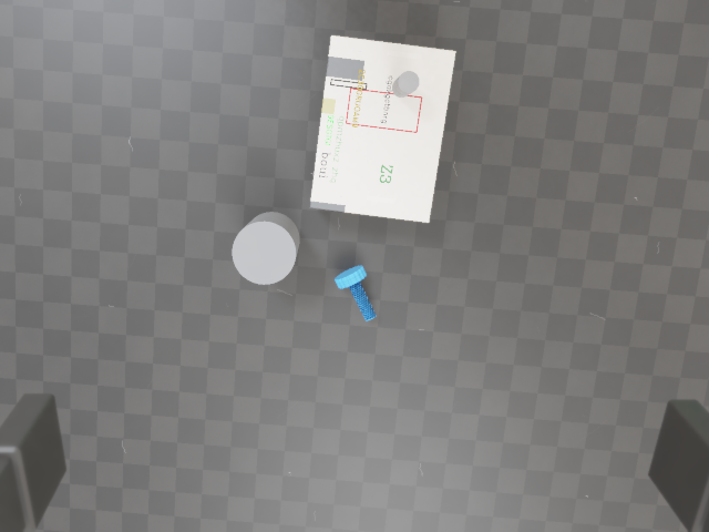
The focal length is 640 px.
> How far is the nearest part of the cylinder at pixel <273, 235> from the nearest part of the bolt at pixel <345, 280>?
2.8 cm
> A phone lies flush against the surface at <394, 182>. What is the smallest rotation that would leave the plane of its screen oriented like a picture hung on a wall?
90°
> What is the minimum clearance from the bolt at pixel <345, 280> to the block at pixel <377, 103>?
3.4 cm
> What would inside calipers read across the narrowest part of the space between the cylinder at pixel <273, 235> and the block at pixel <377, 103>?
1.7 cm
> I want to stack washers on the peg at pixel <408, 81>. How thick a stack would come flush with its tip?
3.0 cm
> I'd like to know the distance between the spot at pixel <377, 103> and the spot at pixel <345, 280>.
10.6 cm
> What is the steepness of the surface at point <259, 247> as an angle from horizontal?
0°
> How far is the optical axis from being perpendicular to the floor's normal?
79°
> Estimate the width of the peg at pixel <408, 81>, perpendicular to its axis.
1.0 cm
